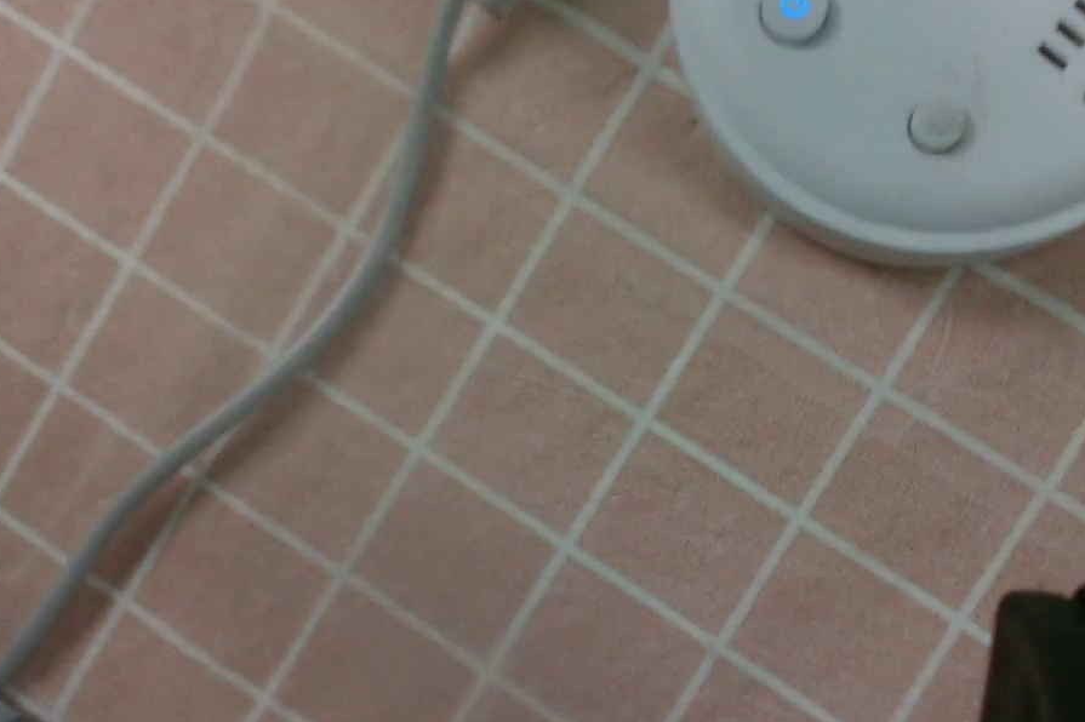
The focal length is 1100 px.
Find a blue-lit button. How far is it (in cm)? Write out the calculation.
Location: (794, 0)
Endpoints: (760, 9), (829, 9)
Apparent size = 829 - 760 = 69 px
Actual size ~ 1.6 cm
Depth = focal length * actual size / apparent size = 1100 * 1.6 / 69 = 25.5 cm
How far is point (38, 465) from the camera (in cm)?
29.9
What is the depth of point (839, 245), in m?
0.273
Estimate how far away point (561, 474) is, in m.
0.288
